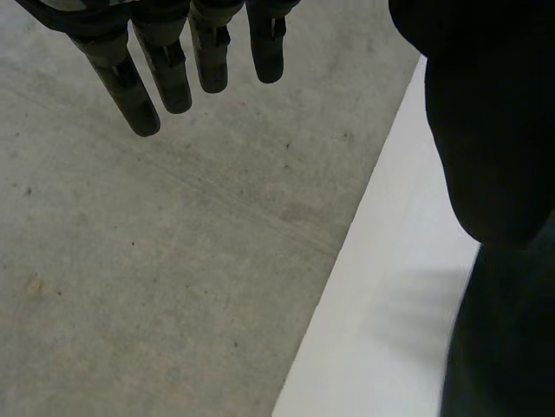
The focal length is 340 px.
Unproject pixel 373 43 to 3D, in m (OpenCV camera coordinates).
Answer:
(0.195, -0.343, 0.693)

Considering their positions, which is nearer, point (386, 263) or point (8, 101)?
point (386, 263)

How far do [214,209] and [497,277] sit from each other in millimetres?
419

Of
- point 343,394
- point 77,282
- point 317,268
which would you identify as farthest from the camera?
point 317,268

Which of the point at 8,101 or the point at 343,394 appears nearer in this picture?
the point at 343,394

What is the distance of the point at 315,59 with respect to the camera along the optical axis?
65.6cm

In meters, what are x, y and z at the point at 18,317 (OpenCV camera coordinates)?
(-0.372, 0.152, 0.484)

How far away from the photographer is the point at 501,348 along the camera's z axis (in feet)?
0.752

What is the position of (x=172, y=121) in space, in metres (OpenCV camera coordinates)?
(-0.180, -0.153, 0.575)

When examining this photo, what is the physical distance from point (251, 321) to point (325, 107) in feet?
1.349

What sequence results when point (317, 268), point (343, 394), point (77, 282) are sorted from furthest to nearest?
point (317, 268) → point (77, 282) → point (343, 394)

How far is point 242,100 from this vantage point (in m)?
0.610

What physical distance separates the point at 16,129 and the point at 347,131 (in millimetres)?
550

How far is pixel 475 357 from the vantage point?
245 millimetres

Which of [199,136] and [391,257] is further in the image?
[199,136]

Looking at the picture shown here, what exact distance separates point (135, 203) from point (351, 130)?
1.345ft

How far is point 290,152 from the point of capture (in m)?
0.616

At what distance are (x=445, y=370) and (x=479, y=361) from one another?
3.3 centimetres

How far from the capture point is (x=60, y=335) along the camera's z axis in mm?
492

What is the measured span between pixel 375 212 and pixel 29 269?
52.9 centimetres

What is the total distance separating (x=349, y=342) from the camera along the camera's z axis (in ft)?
1.389

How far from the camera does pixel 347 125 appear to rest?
2.138 ft

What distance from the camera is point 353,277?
505 millimetres
